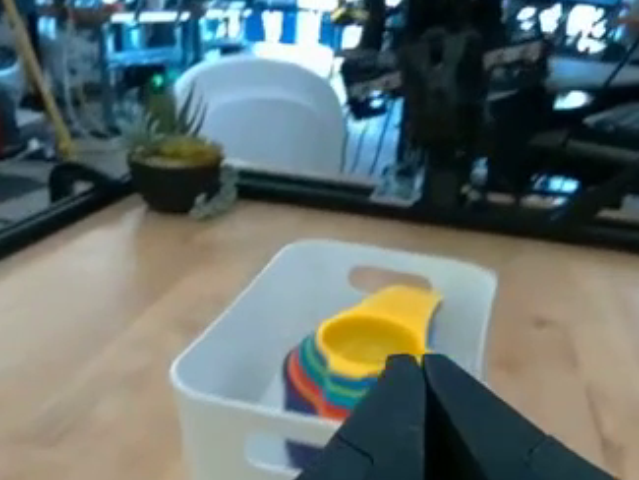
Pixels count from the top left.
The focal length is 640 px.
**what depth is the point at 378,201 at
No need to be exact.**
76 cm

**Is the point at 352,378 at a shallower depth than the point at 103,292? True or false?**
True

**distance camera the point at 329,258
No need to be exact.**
43 cm

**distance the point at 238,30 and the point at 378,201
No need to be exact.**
413 cm

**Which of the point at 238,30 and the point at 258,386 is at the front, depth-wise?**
The point at 258,386

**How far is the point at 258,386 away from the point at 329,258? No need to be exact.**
10 cm

